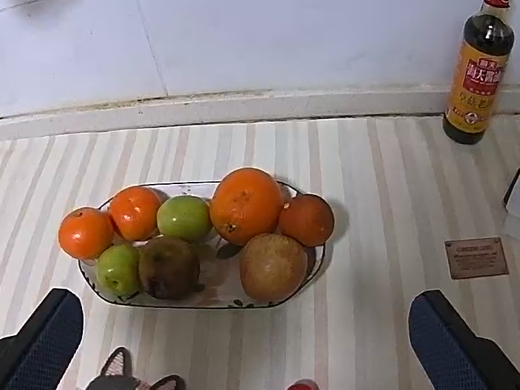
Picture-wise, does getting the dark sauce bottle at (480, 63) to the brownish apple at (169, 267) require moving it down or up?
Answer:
down
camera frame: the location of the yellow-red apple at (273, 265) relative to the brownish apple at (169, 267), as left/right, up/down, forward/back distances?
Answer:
right by 0.097 meters, up by 0.006 meters and back by 0.020 meters
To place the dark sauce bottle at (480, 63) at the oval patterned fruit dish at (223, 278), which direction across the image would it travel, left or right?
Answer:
left
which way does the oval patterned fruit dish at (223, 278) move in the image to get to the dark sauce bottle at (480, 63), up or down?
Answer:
up
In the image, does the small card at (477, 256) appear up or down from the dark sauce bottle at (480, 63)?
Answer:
down
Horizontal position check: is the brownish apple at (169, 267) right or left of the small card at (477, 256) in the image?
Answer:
left
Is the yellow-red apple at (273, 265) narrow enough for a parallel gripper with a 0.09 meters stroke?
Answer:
yes
